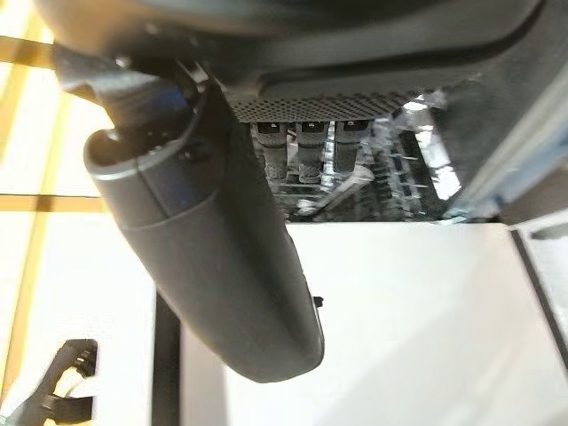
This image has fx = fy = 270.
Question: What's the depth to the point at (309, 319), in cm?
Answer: 8.5 cm or so.

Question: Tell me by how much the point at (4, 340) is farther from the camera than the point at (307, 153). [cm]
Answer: Depth difference is 54.6 cm.

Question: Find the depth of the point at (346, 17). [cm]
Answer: It's about 4.4 cm away.

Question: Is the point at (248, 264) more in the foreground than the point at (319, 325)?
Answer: yes

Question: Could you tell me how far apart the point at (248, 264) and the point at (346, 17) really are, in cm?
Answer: roughly 5.1 cm

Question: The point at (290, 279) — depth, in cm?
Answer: Estimated at 7.4 cm.

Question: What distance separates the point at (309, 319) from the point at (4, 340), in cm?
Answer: About 101.7 cm.

